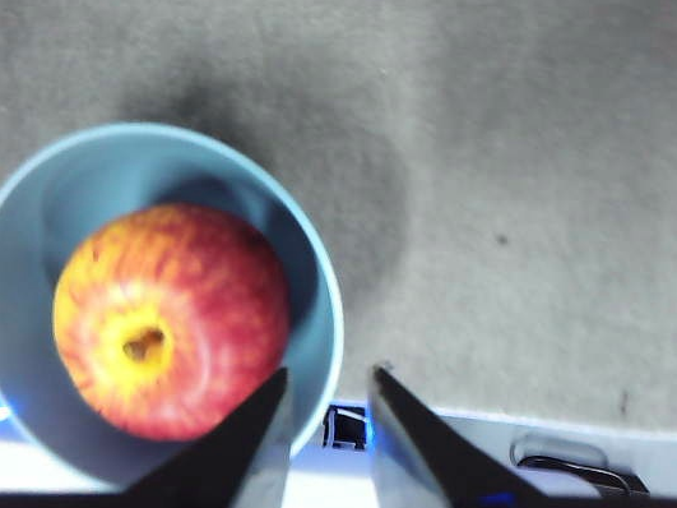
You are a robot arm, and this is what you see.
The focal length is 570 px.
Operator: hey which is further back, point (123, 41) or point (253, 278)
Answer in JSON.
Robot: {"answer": "point (123, 41)"}
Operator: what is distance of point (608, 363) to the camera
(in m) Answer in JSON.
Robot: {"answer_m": 0.224}
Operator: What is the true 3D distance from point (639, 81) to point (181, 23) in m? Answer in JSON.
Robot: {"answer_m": 0.165}
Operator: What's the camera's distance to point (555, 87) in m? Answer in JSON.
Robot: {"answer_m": 0.208}
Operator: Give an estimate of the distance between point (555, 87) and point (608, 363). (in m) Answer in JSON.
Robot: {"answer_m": 0.106}
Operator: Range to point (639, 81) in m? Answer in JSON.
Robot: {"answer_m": 0.205}
